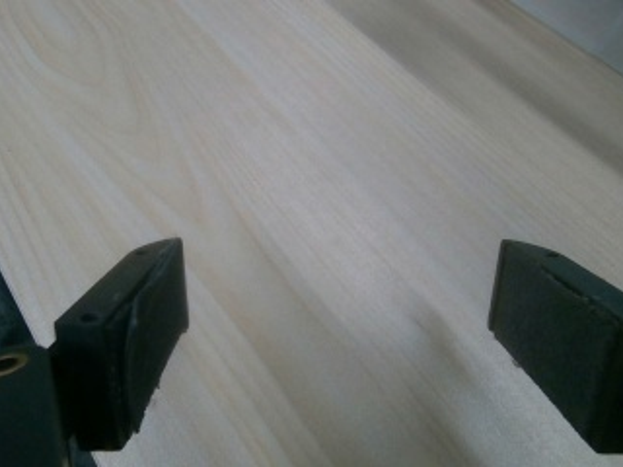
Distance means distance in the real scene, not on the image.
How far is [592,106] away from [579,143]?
0.059 feet

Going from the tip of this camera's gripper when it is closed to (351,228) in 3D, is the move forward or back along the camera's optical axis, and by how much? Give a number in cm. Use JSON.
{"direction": "forward", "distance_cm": 2.7}

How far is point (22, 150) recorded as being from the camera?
0.15 metres

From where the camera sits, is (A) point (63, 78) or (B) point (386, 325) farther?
(A) point (63, 78)

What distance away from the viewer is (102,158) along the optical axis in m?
0.15

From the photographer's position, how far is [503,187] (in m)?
0.14

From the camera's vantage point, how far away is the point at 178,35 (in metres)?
0.17

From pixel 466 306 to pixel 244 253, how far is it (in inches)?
2.79

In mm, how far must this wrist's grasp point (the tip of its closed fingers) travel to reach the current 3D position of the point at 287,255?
27

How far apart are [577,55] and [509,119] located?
43 mm

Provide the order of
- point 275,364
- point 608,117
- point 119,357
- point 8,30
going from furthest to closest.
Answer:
point 8,30 > point 608,117 > point 275,364 > point 119,357

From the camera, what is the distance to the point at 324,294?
13.1 cm

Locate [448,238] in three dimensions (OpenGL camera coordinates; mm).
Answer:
(44, -2, -137)

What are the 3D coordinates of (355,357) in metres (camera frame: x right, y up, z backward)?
(0.013, -0.036, -0.124)

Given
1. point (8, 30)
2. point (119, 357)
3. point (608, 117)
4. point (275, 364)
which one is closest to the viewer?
point (119, 357)

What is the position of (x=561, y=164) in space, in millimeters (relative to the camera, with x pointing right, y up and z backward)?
(86, 24, -147)

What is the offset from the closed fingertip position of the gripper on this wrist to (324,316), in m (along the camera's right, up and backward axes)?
(-0.002, -0.017, -0.016)

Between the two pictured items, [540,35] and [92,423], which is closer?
[92,423]

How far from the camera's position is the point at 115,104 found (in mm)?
162

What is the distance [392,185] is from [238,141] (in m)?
0.06

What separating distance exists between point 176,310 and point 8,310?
19.9 cm

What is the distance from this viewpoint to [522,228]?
0.14 m

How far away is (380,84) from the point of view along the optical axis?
162mm

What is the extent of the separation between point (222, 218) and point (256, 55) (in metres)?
0.07

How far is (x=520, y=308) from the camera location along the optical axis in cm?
8.9

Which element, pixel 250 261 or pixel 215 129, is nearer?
pixel 250 261

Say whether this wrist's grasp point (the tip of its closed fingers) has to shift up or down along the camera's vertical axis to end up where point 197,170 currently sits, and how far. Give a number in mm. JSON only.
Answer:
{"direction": "up", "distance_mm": 31}
